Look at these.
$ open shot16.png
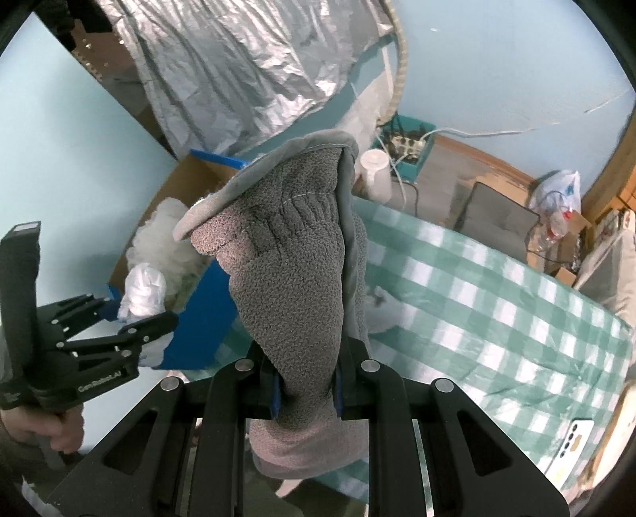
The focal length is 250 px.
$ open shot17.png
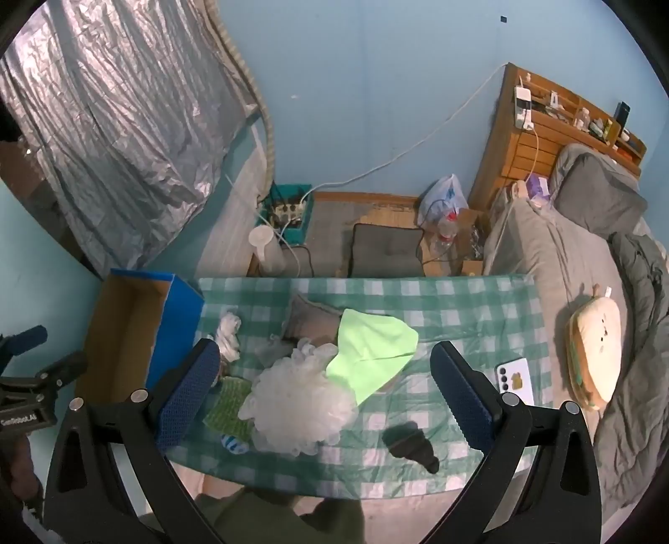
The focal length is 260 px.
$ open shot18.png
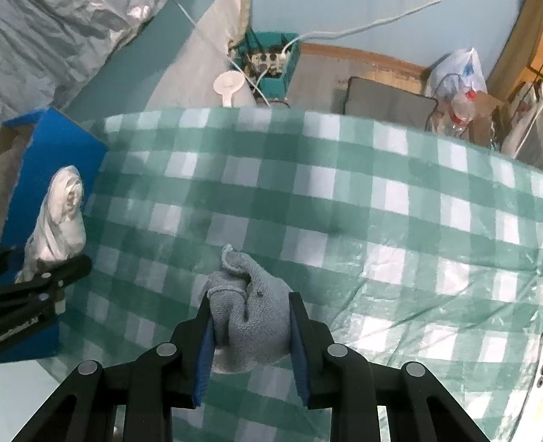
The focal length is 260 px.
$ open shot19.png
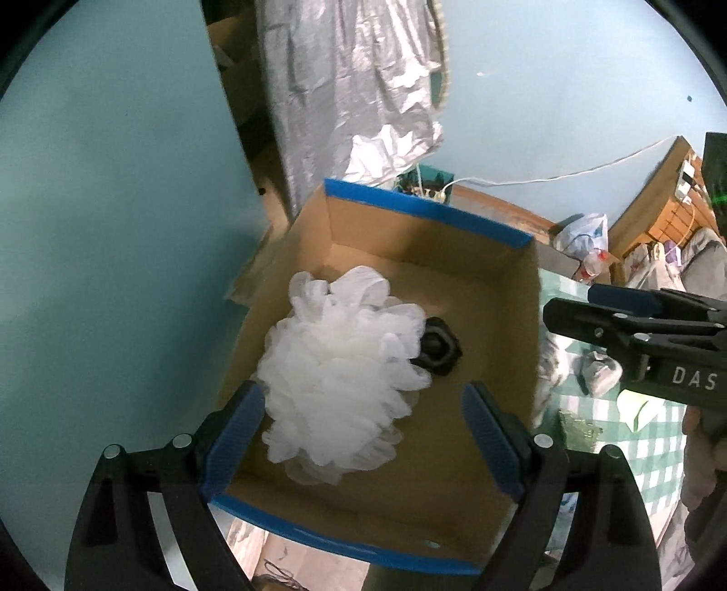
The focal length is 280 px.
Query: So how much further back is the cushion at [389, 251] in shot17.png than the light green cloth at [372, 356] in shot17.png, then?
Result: 26.9 inches
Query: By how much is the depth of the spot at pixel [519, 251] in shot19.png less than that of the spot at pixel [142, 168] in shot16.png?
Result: 5.3 inches
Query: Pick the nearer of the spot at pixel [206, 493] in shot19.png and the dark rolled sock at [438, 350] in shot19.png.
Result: the spot at pixel [206, 493] in shot19.png
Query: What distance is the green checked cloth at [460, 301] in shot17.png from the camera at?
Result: 16.9 inches
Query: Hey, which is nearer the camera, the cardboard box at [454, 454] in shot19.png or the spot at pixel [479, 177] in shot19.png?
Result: the cardboard box at [454, 454] in shot19.png
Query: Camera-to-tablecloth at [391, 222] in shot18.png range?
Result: 8.3 inches
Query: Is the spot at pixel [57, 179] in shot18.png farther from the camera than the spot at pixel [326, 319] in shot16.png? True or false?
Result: true
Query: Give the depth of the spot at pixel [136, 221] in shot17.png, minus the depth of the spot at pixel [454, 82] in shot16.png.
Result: -8.2 inches
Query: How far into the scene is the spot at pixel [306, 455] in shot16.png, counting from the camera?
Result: 3.8 inches
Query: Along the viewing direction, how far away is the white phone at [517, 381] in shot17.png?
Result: 12.9 inches
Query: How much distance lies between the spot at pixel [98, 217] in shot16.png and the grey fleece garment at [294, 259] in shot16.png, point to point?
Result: 19.6 inches
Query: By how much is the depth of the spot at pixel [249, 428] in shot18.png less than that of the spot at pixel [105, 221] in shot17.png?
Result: 9.7 inches
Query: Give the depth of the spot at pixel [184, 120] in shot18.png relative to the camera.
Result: 10.9 inches
